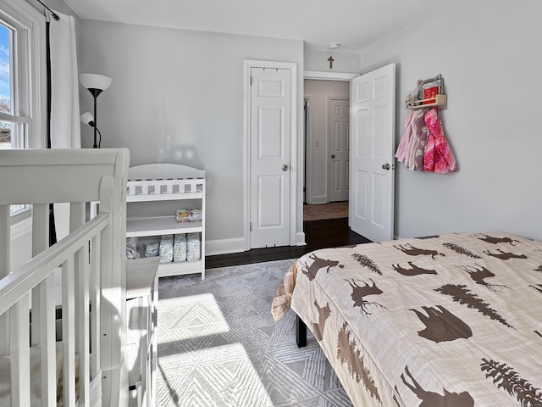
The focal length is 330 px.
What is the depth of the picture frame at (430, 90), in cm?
305.3
